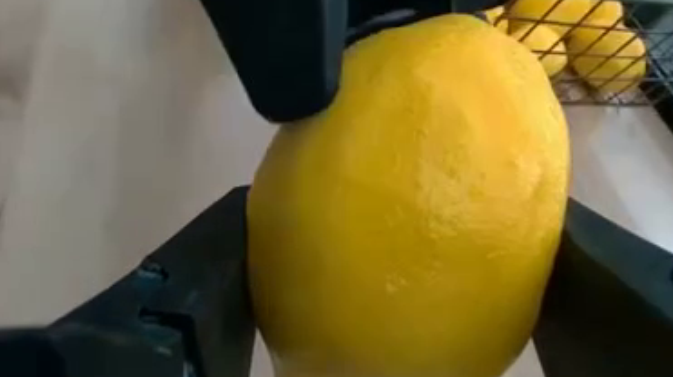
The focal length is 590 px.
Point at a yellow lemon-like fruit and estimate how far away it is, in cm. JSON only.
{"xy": [409, 193], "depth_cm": 7.6}
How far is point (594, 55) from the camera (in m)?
0.46
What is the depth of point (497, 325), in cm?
7.7
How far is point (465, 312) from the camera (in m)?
0.07
